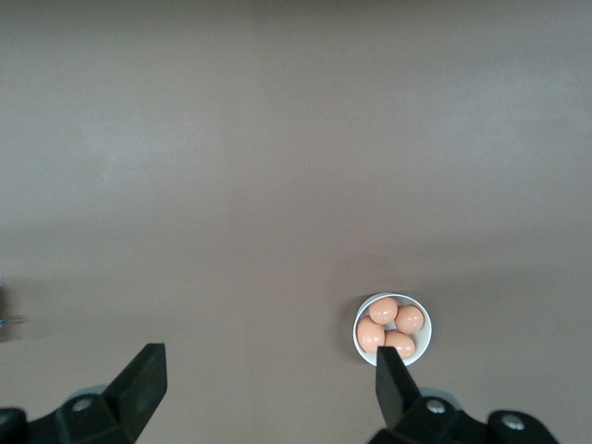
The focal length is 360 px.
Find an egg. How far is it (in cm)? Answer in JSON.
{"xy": [371, 333], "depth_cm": 54.0}
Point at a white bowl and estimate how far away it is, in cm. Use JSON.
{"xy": [422, 337], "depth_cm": 55.4}
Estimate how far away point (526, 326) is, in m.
0.590
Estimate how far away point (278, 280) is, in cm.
57.8
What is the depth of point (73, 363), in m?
0.594
